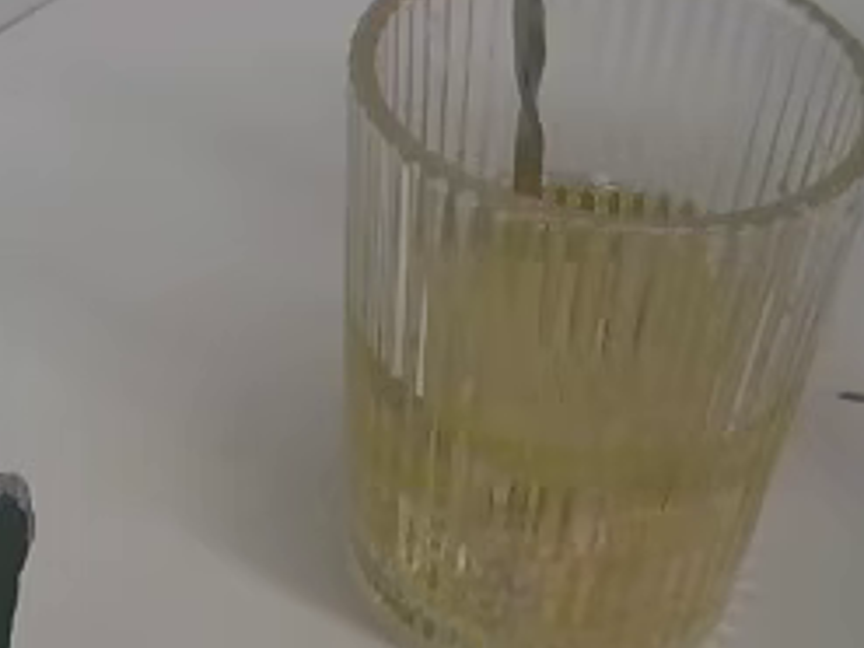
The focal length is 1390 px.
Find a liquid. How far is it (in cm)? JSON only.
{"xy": [561, 478], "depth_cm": 18.2}
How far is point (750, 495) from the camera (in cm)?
20.5
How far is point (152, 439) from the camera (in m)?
0.249
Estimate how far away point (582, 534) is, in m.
0.188
